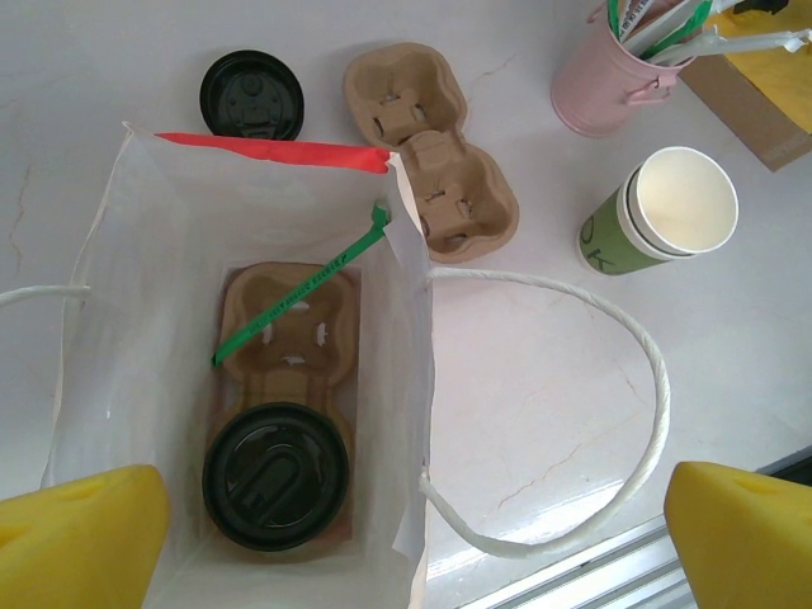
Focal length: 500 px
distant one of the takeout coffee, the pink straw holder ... pink straw holder
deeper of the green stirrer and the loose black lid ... loose black lid
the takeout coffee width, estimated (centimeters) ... 8.7
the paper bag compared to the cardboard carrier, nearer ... paper bag
